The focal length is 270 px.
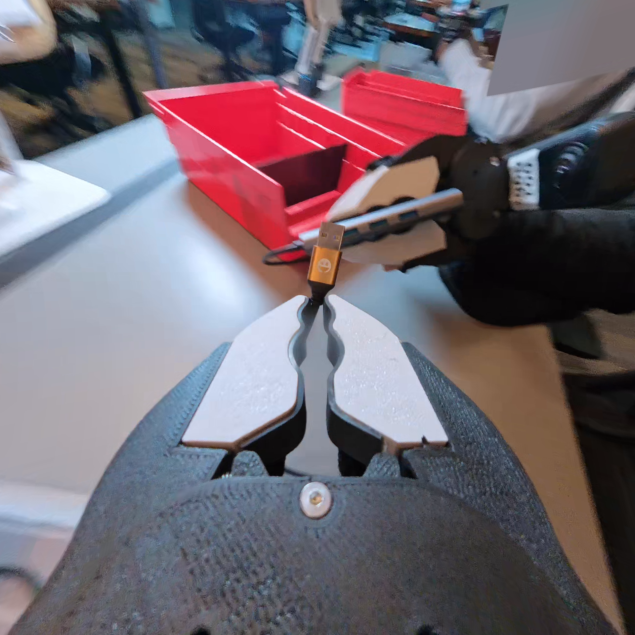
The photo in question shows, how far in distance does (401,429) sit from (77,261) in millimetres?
389

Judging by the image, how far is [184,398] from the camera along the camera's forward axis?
0.074 m

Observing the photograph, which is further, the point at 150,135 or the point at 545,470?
the point at 150,135

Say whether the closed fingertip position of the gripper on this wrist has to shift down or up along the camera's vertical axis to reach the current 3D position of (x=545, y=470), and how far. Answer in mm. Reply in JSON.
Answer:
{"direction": "down", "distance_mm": 135}

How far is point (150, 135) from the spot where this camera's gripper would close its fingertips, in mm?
601

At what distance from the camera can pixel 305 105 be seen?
0.428m

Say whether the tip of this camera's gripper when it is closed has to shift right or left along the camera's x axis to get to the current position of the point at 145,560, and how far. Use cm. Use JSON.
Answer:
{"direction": "left", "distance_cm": 2.7}

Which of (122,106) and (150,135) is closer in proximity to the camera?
(150,135)

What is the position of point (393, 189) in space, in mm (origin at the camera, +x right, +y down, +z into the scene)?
(54, -92, 191)

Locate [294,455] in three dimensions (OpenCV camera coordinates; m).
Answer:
(-0.018, 0.108, 0.207)

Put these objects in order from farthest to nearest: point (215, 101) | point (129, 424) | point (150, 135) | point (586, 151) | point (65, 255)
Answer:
1. point (150, 135)
2. point (215, 101)
3. point (65, 255)
4. point (129, 424)
5. point (586, 151)

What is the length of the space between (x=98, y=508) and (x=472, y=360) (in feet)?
1.001

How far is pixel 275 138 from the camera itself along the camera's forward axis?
498 mm

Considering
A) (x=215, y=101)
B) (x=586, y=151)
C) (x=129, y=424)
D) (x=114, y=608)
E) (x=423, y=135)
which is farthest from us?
(x=423, y=135)

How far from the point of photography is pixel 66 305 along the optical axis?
0.267 m

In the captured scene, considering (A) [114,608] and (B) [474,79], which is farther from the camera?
(B) [474,79]

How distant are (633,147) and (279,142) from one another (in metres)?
0.497

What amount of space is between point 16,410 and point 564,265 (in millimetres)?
533

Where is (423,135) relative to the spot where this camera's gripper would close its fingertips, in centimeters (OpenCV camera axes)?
(25.0, -41.9, 48.2)

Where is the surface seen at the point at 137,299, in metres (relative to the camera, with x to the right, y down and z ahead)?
(-0.190, -0.019, 0.281)

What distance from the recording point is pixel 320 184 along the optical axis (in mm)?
414

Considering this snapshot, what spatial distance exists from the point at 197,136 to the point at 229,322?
0.226m

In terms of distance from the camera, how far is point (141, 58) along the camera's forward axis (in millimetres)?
3273

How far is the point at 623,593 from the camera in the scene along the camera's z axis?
17.8 cm

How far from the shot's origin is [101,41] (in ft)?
5.083

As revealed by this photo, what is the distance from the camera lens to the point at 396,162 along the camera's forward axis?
189mm

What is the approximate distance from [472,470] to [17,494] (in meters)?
0.274
